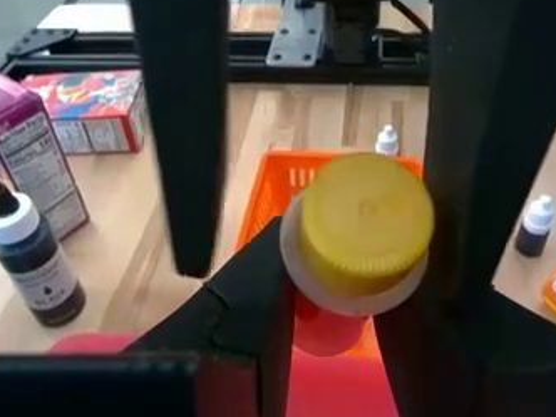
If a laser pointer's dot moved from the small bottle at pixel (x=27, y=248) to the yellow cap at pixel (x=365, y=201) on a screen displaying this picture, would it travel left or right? right
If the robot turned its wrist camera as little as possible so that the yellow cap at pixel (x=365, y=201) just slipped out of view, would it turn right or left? left
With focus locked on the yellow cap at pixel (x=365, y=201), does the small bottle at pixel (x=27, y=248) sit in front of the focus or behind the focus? behind the focus
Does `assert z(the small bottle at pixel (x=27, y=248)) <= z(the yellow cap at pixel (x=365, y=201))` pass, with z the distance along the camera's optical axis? no
